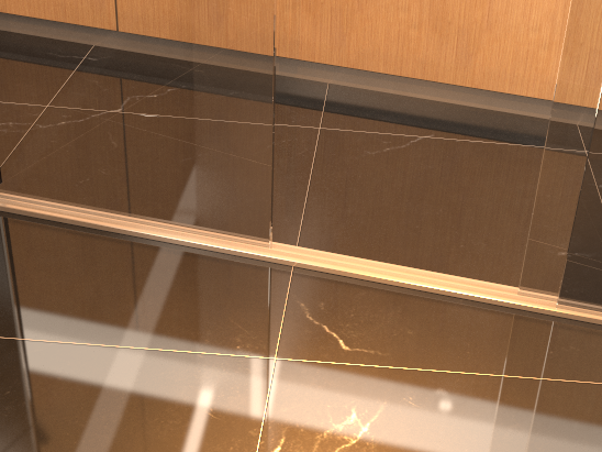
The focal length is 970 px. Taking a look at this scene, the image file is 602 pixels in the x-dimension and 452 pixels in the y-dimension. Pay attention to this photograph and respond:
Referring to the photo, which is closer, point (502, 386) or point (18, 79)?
point (502, 386)

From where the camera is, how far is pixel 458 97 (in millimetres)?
3847

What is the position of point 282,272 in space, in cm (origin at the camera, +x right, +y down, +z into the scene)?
(-5, 13, 283)

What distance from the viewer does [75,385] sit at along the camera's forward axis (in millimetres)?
2406

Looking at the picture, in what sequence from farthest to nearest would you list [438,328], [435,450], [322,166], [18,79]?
1. [322,166]
2. [18,79]
3. [438,328]
4. [435,450]

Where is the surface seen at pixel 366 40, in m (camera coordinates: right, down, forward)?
(0.26, -0.72, 3.78)

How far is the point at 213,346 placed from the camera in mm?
2538

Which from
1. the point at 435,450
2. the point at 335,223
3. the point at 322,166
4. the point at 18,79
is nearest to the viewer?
the point at 435,450

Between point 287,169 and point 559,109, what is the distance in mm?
1168

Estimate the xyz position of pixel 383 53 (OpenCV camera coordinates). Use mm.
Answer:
(324, -674, 3788)

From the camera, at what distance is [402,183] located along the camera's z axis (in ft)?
10.8

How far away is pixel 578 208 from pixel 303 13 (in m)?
1.67

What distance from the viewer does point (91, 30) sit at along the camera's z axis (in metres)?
2.70

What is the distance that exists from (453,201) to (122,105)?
111cm

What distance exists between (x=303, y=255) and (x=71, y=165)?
0.73 meters

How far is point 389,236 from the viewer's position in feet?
9.87

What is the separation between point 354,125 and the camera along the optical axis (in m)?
3.66

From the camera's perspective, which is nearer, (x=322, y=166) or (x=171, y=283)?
(x=171, y=283)

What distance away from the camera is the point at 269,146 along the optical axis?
8.94 ft

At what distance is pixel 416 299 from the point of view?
273 cm

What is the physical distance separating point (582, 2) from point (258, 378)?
121 centimetres

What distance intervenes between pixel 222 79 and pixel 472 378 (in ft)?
3.40
